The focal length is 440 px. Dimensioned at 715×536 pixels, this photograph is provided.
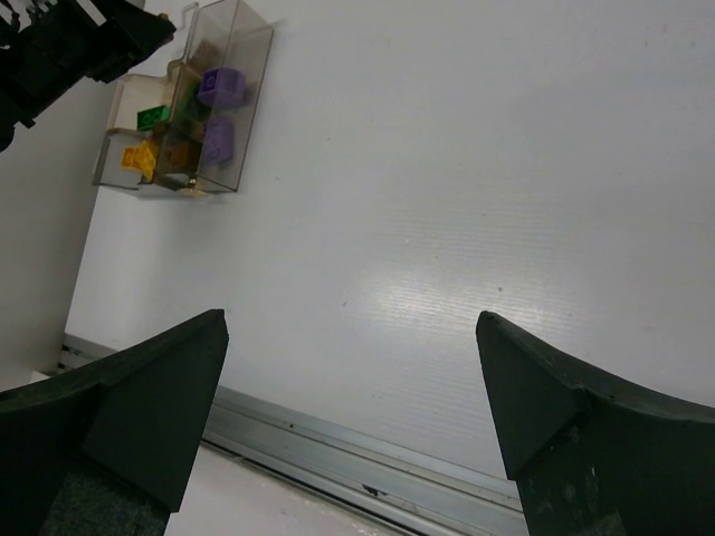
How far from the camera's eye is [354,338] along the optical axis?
401 millimetres

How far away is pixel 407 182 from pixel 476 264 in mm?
103

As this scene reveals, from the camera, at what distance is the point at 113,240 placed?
0.679 m

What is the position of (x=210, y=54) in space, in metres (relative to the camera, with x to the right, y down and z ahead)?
(-0.204, -0.275, 0.566)

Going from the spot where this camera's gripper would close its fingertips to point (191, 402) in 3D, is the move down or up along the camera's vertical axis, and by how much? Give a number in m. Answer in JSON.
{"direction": "down", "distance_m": 0.019}

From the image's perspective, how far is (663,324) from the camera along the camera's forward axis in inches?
10.84

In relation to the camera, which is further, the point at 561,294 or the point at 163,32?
the point at 163,32

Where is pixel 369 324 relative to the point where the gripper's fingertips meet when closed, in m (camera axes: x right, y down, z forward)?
(0.008, 0.034, 0.246)

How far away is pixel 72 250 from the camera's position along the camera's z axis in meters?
0.753

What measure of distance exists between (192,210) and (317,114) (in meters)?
0.221

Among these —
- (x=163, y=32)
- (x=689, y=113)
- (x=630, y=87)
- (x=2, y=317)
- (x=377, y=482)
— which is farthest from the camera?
(x=2, y=317)

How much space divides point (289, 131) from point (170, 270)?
249mm

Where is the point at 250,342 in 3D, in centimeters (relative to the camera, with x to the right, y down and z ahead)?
(-12.6, 8.3, 47.2)

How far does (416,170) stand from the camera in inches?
15.70

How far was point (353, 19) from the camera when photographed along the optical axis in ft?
1.577

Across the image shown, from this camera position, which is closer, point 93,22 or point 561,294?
point 561,294

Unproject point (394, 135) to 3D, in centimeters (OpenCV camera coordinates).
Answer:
(2.6, -12.4, 41.9)

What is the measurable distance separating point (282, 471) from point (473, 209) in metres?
0.309

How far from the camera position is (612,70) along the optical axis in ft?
1.053

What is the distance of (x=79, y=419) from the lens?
75mm

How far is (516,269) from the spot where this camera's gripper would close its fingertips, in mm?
219

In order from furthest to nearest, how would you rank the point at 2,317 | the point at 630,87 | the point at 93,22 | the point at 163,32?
the point at 2,317 → the point at 163,32 → the point at 93,22 → the point at 630,87

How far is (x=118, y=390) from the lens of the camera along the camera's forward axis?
0.086 metres

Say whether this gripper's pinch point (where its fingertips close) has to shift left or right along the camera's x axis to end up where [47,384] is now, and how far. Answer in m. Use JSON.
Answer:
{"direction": "left", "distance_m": 0.056}

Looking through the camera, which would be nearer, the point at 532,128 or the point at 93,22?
the point at 532,128

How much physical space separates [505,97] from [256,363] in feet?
1.151

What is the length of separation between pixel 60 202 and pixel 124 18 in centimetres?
40.0
